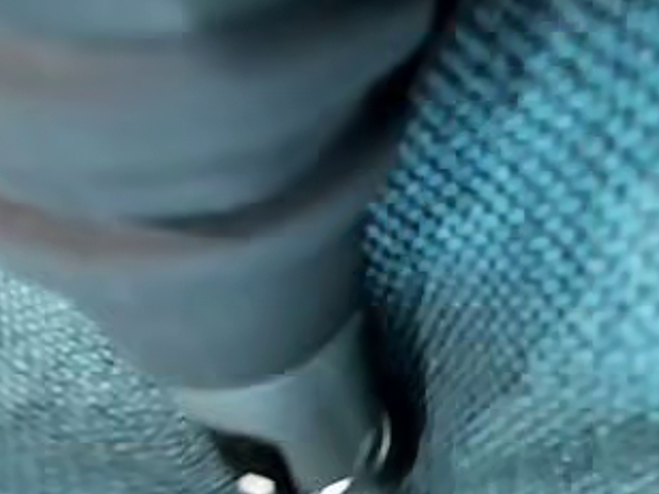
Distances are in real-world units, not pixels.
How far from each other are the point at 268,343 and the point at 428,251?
0.023 metres

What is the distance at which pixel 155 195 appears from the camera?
0.071 meters

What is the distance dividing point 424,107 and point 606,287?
1.10 inches

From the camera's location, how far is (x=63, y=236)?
3.23 inches

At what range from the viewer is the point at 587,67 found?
65 millimetres

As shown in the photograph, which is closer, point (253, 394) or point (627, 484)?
point (627, 484)

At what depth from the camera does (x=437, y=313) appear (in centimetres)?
7.9

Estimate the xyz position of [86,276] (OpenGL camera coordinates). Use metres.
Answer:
(-0.028, -0.004, -0.083)

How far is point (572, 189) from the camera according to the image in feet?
0.217

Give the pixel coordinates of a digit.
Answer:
(298, 424)

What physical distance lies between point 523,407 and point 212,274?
1.46 inches

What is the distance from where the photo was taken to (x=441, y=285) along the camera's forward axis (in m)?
0.078

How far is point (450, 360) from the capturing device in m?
0.079

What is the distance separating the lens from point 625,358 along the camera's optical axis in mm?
63

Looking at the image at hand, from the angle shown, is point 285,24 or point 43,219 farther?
point 43,219

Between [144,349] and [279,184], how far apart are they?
0.102ft

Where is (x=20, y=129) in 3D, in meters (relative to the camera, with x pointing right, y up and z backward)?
(-0.032, 0.012, -0.077)
